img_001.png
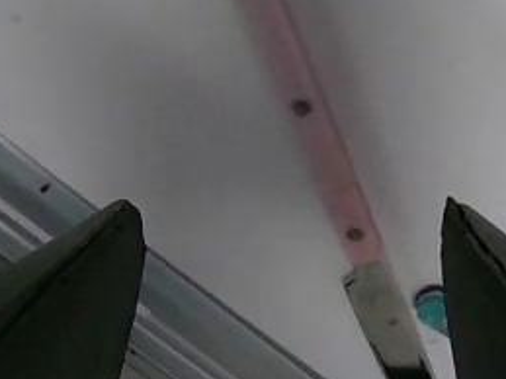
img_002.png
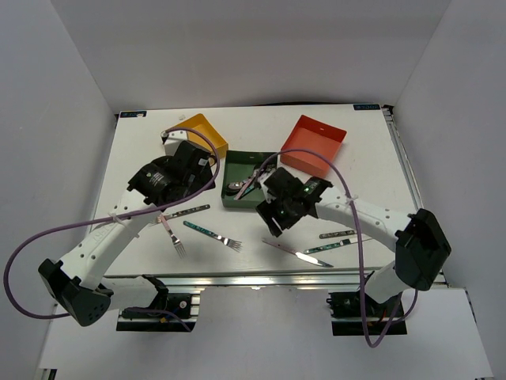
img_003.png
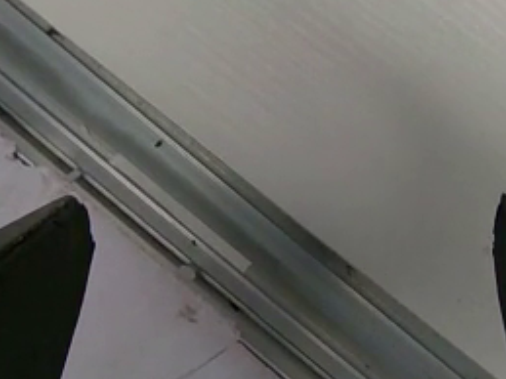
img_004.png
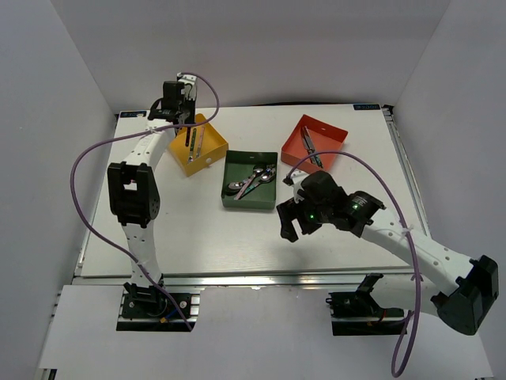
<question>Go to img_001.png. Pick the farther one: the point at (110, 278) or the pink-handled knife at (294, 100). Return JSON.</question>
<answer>{"answer": "pink-handled knife at (294, 100)"}</answer>
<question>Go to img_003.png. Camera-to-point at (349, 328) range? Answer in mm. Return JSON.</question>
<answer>{"answer_mm": 334}</answer>
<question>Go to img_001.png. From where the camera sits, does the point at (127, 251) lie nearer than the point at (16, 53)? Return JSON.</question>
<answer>{"answer": true}</answer>
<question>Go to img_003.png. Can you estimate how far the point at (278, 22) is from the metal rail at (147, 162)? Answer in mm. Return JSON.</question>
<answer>{"answer_mm": 94}</answer>
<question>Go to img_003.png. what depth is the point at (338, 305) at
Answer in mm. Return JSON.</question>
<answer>{"answer_mm": 330}</answer>
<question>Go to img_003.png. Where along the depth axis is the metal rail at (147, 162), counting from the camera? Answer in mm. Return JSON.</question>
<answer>{"answer_mm": 341}</answer>
